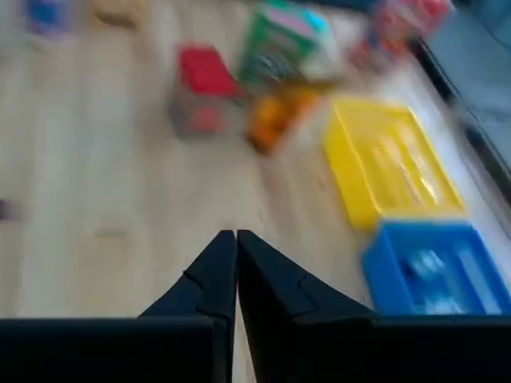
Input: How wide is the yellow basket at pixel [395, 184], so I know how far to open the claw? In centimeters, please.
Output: 11.7 centimeters
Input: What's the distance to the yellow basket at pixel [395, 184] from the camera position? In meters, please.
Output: 0.424 meters
